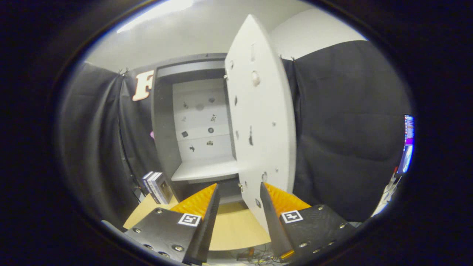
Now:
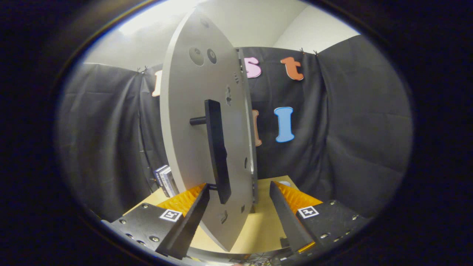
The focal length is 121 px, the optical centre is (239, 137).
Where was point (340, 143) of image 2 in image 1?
[313, 141]
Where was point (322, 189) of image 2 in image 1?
[302, 184]
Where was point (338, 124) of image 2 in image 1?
[311, 124]
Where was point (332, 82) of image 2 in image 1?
[305, 87]
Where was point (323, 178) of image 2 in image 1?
[300, 173]
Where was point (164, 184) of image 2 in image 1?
[154, 191]
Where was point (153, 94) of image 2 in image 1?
[133, 98]
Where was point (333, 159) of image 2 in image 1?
[309, 155]
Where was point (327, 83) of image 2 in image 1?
[301, 88]
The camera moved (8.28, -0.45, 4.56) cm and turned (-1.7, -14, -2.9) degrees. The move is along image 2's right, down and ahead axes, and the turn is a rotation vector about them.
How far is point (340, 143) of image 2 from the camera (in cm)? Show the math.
Match in image 1: (313, 141)
Lens distortion: too large to triangulate
Depth by eye ≈ 77.3 cm
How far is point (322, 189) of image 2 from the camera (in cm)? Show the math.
Match in image 1: (302, 184)
Lens distortion: too large to triangulate
Depth by eye ≈ 97.3 cm
